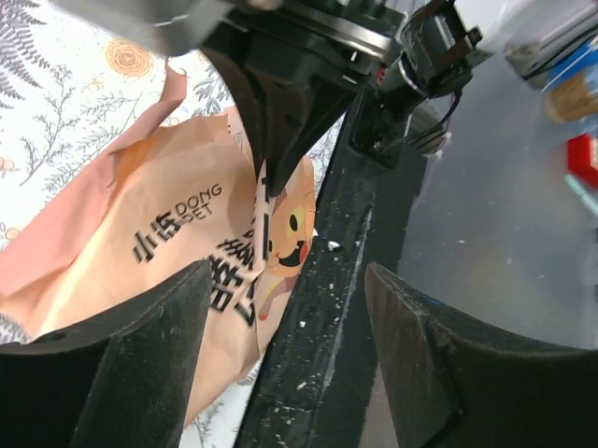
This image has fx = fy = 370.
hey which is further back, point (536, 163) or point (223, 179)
Point (536, 163).
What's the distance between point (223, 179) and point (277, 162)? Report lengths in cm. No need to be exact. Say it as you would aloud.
Four centimetres.
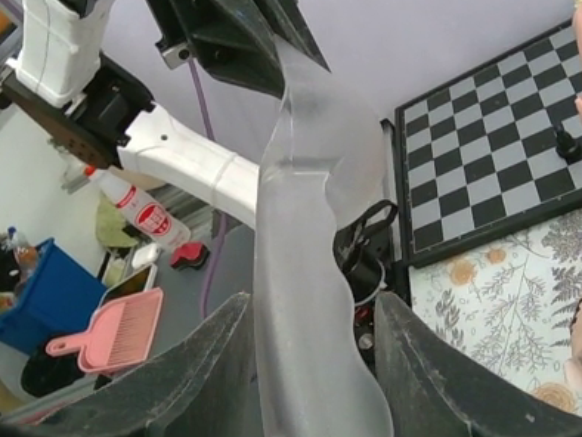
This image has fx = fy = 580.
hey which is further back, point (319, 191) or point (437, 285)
Point (437, 285).
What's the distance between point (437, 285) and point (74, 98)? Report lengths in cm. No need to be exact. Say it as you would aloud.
Forty-one centimetres.
